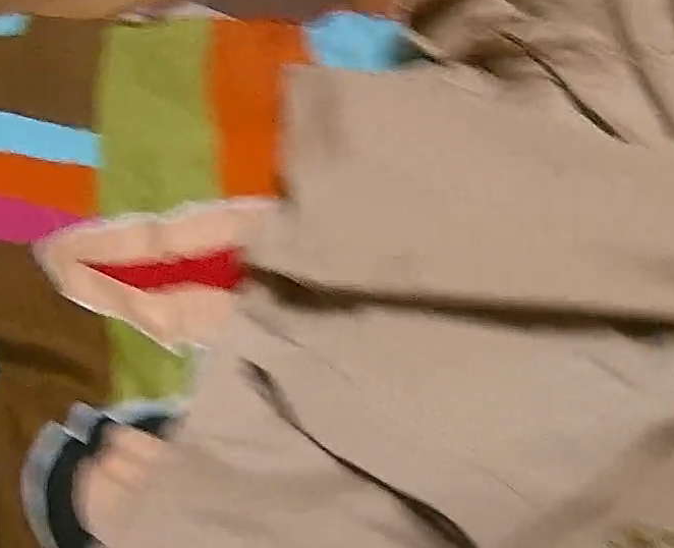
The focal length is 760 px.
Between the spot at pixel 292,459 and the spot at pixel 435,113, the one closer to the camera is the spot at pixel 292,459.
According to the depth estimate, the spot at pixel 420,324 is 32.0 cm from the camera.
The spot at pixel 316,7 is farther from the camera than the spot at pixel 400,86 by 14.3 cm.
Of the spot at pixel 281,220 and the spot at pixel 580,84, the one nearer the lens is the spot at pixel 281,220.
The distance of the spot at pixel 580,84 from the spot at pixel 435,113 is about 10.0 cm.
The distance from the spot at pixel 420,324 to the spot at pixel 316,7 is 42.6 cm.
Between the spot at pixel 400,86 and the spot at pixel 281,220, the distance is 17.7 cm.
